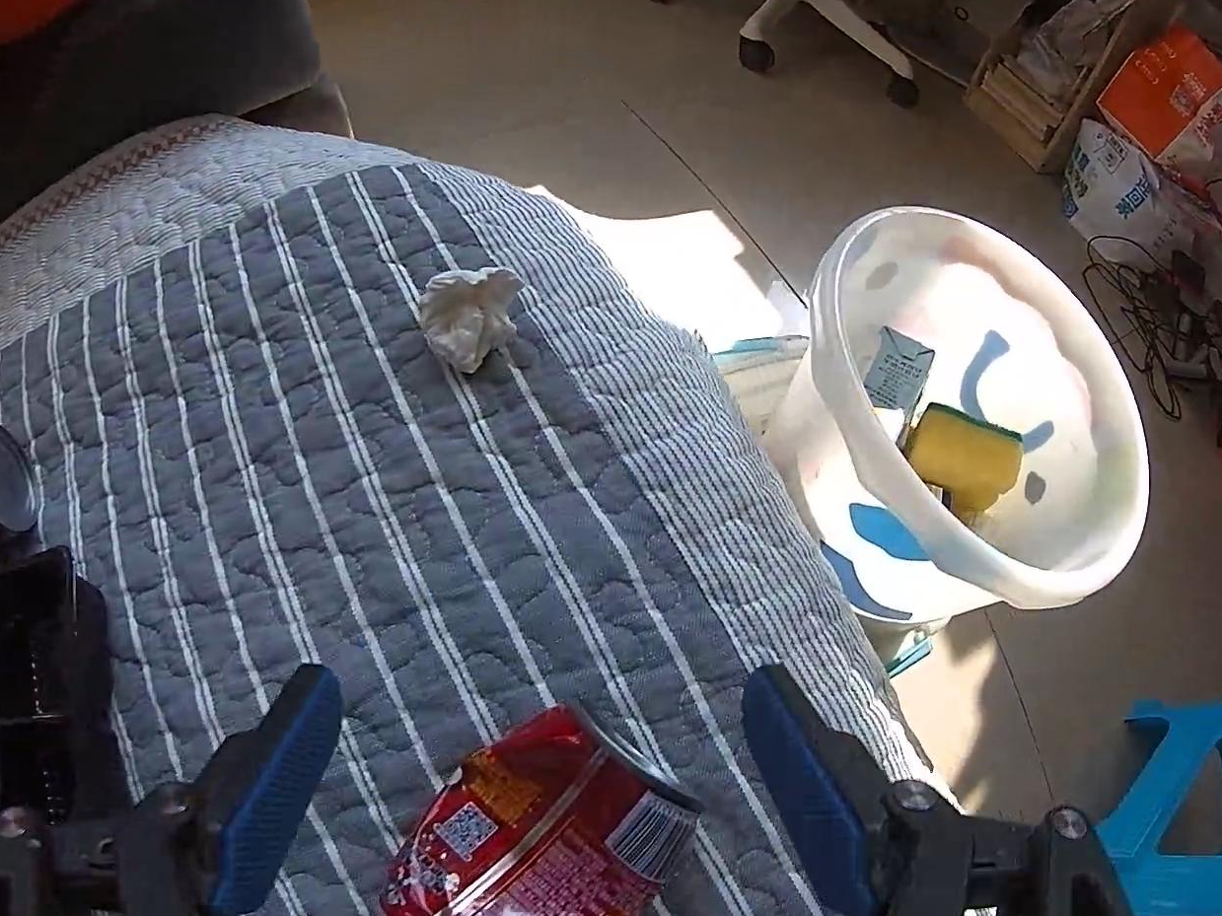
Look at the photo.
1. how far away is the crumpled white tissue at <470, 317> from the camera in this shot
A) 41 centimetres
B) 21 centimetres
B
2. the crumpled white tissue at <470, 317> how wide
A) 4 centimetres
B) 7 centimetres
A
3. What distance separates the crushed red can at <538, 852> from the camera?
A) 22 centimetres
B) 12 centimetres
B
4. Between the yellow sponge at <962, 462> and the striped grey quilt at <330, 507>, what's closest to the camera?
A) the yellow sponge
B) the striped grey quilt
B
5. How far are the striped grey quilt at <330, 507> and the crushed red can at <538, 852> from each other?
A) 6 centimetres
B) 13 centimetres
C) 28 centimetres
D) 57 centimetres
B
